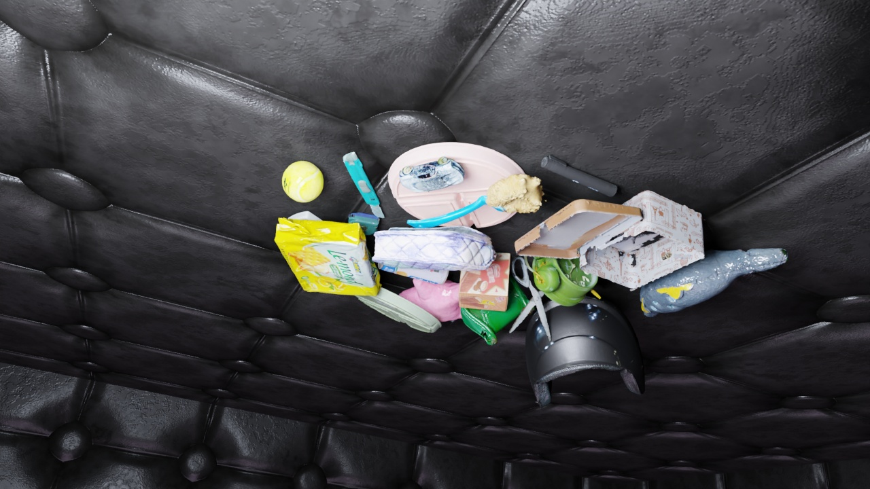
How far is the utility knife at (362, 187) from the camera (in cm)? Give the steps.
Opposite edges: (348, 153), (381, 218)
Physical size across the view ≈ 12.3 cm
Size in pixels = sqrt((381 - 348)^2 + (218 - 153)^2) = 73 px
Focal length ≈ 620 px
Depth = focal length * physical size / size in pixels = 620 * 12.3 / 73 = 104.5 cm
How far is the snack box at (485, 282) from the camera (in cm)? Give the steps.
Opposite edges: (497, 252), (497, 310)
Physical size across the view ≈ 11.4 cm
Size in pixels = 310 - 252 = 58 px
Depth = focal length * physical size / size in pixels = 620 * 11.4 / 58 = 121.9 cm
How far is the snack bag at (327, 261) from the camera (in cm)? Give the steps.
Opposite edges: (278, 218), (378, 292)
Physical size across the view ≈ 23.4 cm
Size in pixels = sqrt((378 - 278)^2 + (292 - 218)^2) = 124 px
Depth = focal length * physical size / size in pixels = 620 * 23.4 / 124 = 117.0 cm
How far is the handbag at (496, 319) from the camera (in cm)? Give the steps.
Opposite edges: (470, 330), (525, 294)
Physical size across the view ≈ 13.3 cm
Size in pixels = sqrt((525 - 470)^2 + (330 - 294)^2) = 66 px
Depth = focal length * physical size / size in pixels = 620 * 13.3 / 66 = 124.9 cm
